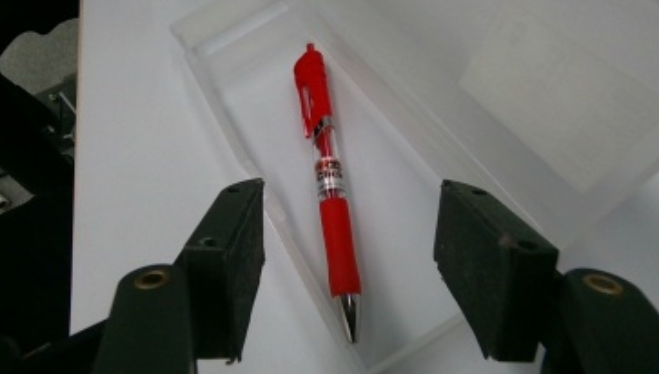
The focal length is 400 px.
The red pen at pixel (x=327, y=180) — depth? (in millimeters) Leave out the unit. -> 165
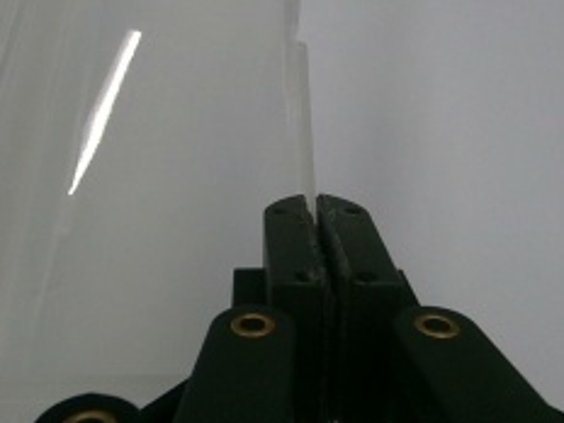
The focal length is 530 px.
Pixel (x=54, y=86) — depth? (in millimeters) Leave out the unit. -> 228
